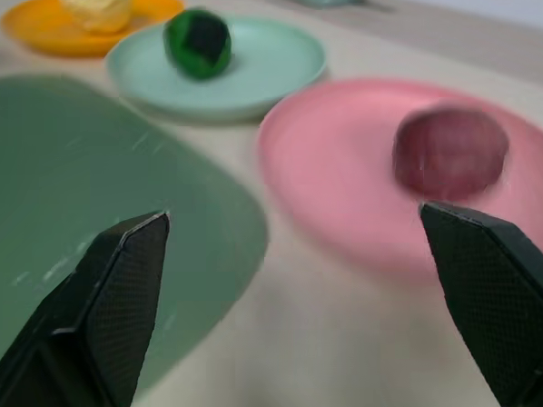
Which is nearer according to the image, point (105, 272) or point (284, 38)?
point (105, 272)

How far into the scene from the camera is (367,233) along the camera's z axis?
19.6 cm

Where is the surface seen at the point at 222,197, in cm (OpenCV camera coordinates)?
(-2.9, -0.4, 21.4)

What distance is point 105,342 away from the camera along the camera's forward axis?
2.43 inches

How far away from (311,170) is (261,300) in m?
0.10

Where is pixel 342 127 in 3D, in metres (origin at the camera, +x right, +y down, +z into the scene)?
(0.053, -0.057, 0.269)

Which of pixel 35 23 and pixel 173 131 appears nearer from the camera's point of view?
pixel 173 131

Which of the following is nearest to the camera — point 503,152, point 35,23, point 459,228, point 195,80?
point 459,228

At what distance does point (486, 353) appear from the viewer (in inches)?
2.98

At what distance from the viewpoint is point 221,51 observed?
310 millimetres

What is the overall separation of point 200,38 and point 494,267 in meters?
0.29

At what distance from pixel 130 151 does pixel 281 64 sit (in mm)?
177

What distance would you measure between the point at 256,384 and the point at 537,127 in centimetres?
25.4

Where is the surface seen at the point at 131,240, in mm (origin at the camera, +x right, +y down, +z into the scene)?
(-29, 8, 74)

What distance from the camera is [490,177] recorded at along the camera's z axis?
198 mm

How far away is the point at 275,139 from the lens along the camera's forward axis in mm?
241

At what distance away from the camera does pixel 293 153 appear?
23.9cm

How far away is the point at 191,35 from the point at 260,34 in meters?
0.12

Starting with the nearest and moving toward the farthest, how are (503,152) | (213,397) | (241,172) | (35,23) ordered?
1. (213,397)
2. (503,152)
3. (241,172)
4. (35,23)

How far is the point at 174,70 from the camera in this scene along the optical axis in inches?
13.23

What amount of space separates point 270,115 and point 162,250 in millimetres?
170

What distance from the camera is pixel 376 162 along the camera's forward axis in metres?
0.25
